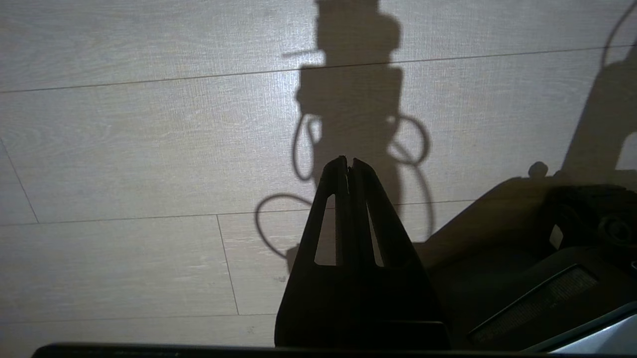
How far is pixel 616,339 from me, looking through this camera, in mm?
241 mm.
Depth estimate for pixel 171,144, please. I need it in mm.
449 mm.
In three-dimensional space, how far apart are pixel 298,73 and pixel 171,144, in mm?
203 mm.
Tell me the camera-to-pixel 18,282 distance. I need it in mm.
549 mm.
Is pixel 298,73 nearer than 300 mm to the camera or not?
No.
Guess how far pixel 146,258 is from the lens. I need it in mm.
522 mm.
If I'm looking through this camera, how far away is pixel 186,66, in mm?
411 mm.
